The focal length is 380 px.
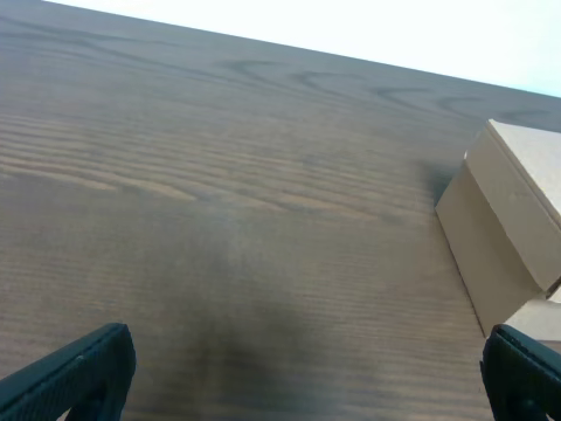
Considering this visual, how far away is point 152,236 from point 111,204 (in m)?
0.05

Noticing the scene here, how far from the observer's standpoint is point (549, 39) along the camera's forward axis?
1.803 feet

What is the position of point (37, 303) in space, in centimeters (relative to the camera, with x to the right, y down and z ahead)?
(-14.5, 5.6, 23.6)

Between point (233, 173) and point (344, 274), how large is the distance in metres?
0.14

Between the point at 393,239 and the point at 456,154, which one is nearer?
the point at 393,239

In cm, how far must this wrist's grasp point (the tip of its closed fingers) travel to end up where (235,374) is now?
14.4

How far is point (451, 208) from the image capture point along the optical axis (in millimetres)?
317

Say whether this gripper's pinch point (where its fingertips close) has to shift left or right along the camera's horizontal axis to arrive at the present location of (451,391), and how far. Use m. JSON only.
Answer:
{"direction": "right", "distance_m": 0.103}

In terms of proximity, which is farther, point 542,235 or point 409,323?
point 409,323

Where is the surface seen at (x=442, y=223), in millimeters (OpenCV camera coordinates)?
(146, 12, 332)

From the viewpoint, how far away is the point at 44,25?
0.49 meters

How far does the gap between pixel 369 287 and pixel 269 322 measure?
8.2 centimetres

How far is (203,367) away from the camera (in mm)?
223

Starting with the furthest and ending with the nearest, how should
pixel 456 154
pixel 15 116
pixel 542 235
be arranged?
1. pixel 456 154
2. pixel 15 116
3. pixel 542 235

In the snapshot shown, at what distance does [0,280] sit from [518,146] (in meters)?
0.35

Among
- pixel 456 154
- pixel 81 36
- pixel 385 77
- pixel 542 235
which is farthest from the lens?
pixel 385 77

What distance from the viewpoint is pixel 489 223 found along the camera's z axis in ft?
0.88

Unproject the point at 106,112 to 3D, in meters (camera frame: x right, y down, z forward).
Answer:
(-0.169, -0.095, 0.381)

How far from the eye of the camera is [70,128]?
356 millimetres

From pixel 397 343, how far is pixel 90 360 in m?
0.21

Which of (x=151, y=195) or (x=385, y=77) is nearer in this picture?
(x=151, y=195)

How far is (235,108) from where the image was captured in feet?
1.39

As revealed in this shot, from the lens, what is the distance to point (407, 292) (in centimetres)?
28.0

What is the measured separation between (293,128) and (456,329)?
25.7 centimetres

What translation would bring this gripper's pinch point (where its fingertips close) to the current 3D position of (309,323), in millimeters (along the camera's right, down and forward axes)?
(14, 41, 157)

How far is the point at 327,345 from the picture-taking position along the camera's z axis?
0.794 ft

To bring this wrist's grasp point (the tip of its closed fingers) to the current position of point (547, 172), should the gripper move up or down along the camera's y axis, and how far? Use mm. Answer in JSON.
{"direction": "up", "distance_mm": 59}
